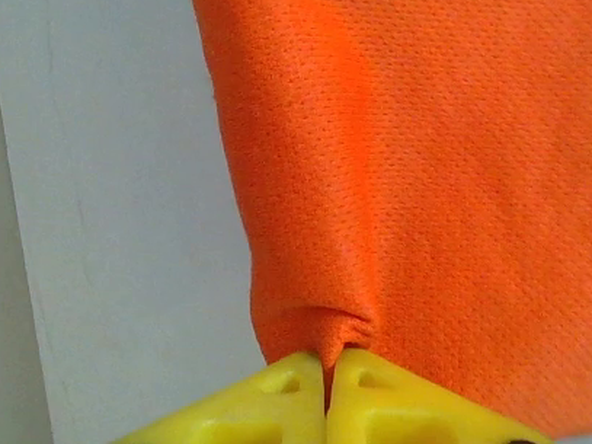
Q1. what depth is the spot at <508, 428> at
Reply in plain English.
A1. 6.8 cm.

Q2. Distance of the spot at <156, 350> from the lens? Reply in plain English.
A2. 33.1 cm from the camera.

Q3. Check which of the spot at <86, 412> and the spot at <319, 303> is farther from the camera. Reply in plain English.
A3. The spot at <86, 412>.

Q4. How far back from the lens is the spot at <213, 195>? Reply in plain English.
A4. Roughly 28.1 cm from the viewpoint.

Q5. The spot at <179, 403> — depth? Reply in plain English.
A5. That's 32.9 cm.

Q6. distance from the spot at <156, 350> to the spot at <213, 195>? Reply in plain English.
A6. 10.5 cm or so.

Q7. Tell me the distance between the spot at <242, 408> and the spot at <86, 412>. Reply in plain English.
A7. roughly 35.0 cm

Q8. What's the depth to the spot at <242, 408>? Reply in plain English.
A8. Roughly 7.6 cm.

